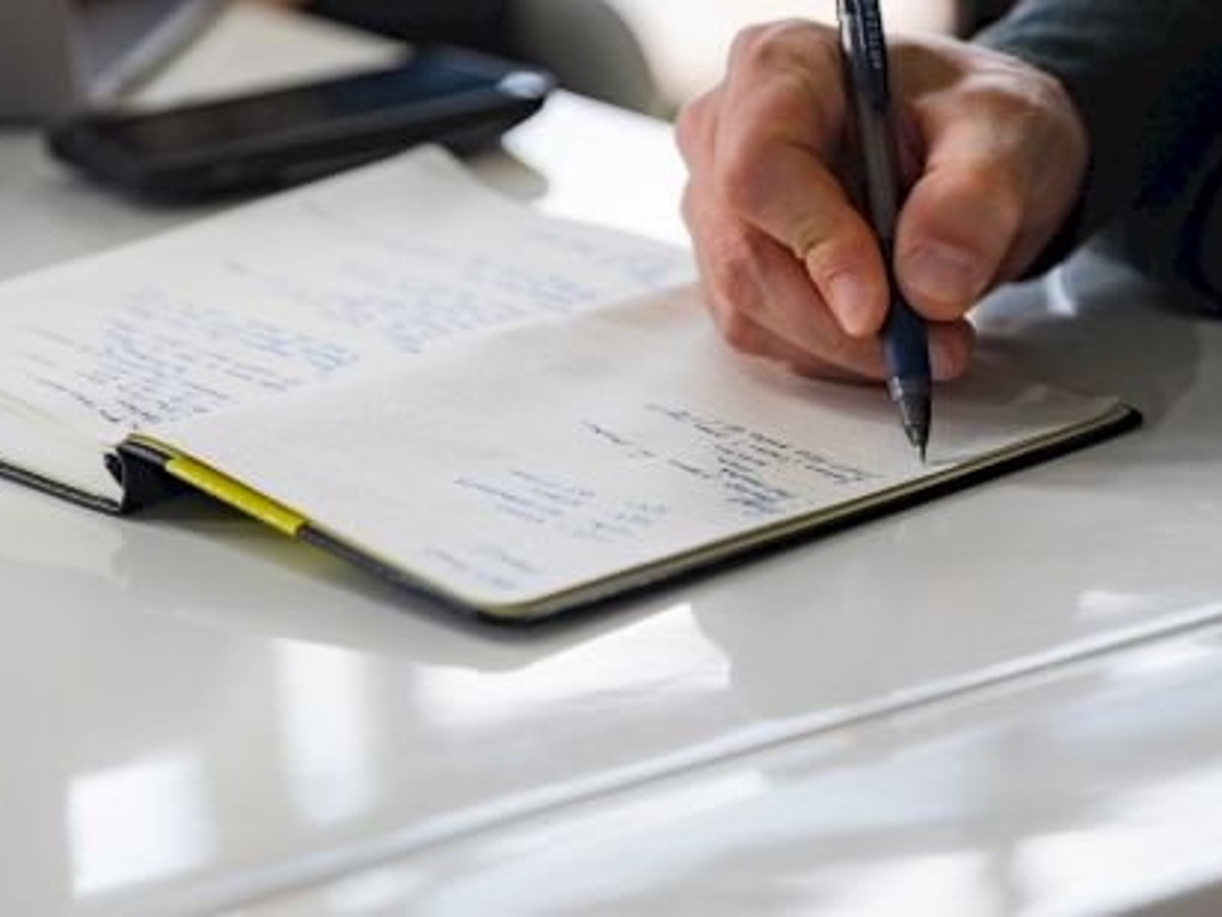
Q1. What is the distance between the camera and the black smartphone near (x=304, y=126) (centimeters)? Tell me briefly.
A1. Along the camera's viewing axis, the black smartphone near (x=304, y=126) is 131.5 centimeters out.

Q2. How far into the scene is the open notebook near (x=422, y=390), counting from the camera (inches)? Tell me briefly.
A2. The open notebook near (x=422, y=390) lies at roughly 40.8 inches from the camera.

